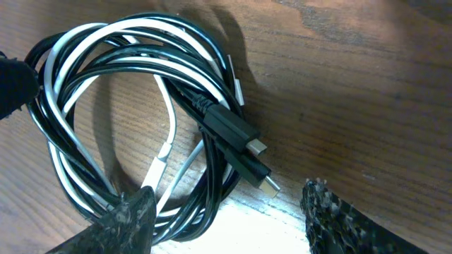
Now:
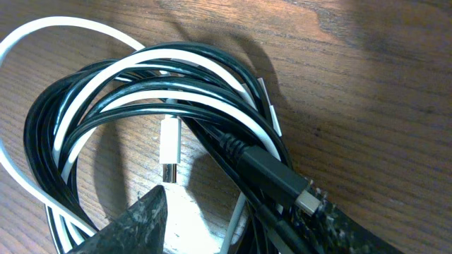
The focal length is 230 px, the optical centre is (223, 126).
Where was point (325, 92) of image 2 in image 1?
[307, 81]
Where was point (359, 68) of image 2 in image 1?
[337, 59]
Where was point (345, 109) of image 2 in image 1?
[324, 96]
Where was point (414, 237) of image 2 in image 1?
[383, 207]
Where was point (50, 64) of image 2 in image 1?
hidden
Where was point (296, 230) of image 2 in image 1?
on the gripper
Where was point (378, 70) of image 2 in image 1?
[354, 61]
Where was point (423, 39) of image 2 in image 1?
[393, 32]
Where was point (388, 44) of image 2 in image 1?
[363, 37]
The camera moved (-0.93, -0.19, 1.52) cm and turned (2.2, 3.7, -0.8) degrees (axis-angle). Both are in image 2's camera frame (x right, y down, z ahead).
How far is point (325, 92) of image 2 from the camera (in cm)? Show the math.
Match in image 1: (307, 81)
Lens distortion: small
Without the rotation = (307, 81) rotated by (-2.2, -3.7, 0.8) degrees = (291, 92)
Parallax in x = 291 - 325 = -34 px
Pixels from centre = 291 - 223 = 68 px
Depth = (focal length × move right - pixels from centre × move ahead) / parallax = (230 × (-0.93) - 68 × 1.52) / (-34) = (-213.9 - 103.36) / (-34) = -317.26 / (-34) = 9.3 cm
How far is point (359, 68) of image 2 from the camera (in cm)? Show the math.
Match in image 1: (337, 59)
Lens distortion: small
Without the rotation = (337, 59) rotated by (-2.2, -3.7, 0.8) degrees = (319, 72)
Parallax in x = 319 - 359 = -40 px
Pixels from centre = 319 - 223 = 96 px
Depth = (focal length × move right - pixels from centre × move ahead) / parallax = (230 × (-0.93) - 96 × 1.52) / (-40) = (-213.9 - 145.92) / (-40) = -359.82 / (-40) = 9.0 cm
